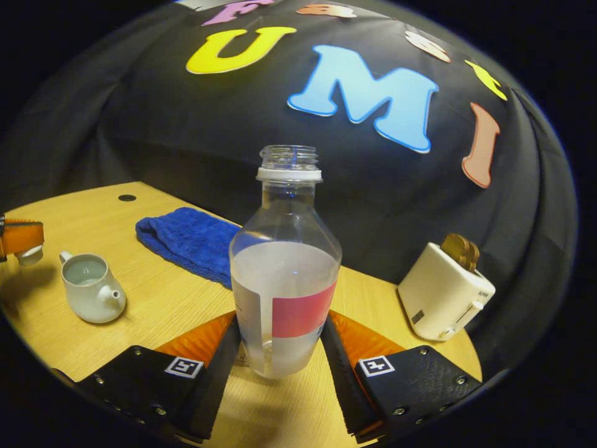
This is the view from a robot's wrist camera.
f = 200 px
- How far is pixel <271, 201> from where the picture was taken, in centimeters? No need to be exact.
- about 8 cm
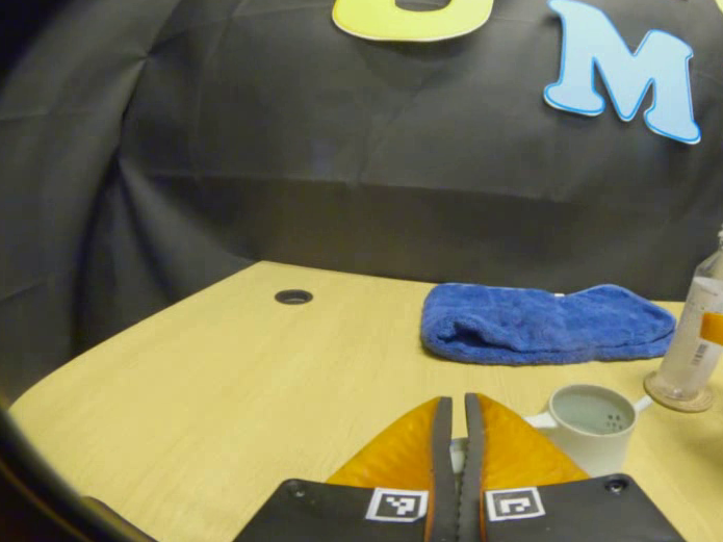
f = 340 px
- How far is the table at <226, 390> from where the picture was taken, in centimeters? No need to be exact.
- about 28 cm
